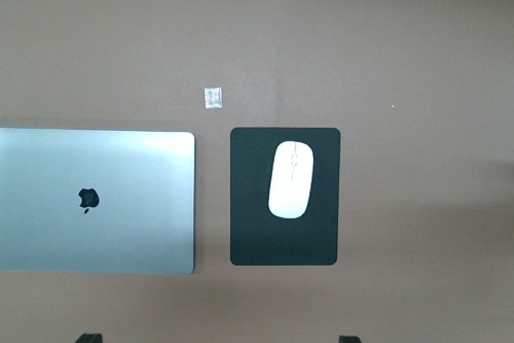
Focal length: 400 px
For someone opposite the camera, to bring the white mouse closer to the closed silver laptop, should I say move it to your left or right?
1) left
2) right
2
To widen the gap between the white mouse and the closed silver laptop by moving only the white mouse, should it be shoved right or left in the image?
1) left
2) right
2
